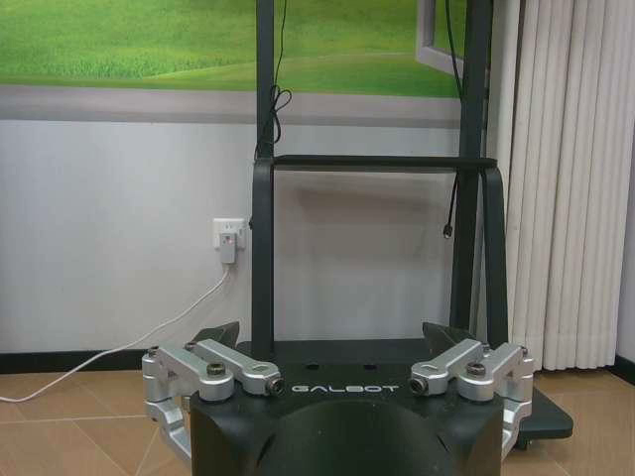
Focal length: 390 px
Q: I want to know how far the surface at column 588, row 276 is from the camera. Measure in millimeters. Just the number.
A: 1023
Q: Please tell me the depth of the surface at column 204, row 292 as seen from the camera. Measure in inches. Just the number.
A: 42.4
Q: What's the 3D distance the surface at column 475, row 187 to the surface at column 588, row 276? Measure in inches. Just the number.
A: 15.9
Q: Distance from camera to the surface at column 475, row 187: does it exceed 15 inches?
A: Yes.
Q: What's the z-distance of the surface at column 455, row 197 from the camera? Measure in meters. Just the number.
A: 1.039
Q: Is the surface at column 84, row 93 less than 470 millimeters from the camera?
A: No.
